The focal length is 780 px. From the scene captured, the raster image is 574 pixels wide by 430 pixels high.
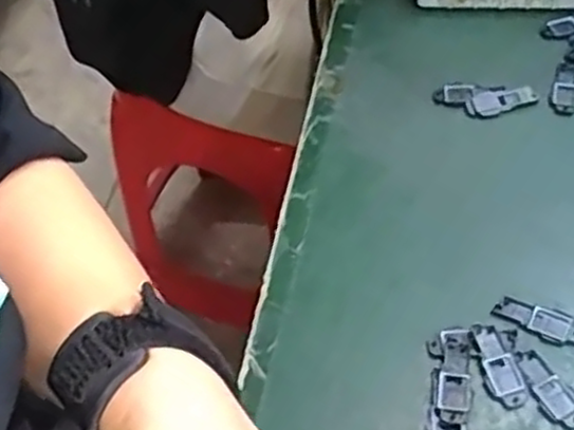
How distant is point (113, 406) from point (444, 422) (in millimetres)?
151

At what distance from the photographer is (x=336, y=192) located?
415mm

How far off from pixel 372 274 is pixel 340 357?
0.048m

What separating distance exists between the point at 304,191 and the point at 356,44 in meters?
0.117

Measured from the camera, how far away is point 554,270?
373 mm

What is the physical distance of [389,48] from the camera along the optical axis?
0.477 metres

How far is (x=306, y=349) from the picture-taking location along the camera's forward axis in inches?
14.22

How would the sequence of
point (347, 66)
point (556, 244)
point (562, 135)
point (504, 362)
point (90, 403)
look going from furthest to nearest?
1. point (347, 66)
2. point (562, 135)
3. point (556, 244)
4. point (504, 362)
5. point (90, 403)

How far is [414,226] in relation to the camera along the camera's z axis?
401mm

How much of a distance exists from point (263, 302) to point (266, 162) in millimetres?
517

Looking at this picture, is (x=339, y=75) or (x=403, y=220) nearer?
(x=403, y=220)

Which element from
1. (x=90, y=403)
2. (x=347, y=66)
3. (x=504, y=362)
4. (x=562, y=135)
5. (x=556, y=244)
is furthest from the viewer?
(x=347, y=66)

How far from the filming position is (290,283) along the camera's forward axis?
1.264 ft

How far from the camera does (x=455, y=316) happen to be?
36.1cm

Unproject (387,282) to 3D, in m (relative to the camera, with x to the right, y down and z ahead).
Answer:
(0.049, 0.033, 0.378)

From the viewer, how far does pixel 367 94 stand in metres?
0.458

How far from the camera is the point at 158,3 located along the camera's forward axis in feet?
2.358

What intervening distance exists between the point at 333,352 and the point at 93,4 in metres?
0.575

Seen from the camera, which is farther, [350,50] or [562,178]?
[350,50]

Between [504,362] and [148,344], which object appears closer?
[148,344]

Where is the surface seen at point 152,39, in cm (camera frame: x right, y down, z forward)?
(-13.1, -17.2, 77.6)

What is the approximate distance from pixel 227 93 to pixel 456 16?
0.322 metres

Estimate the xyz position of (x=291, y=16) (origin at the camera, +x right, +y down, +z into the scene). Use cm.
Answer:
(0.4, -17.6, 69.7)
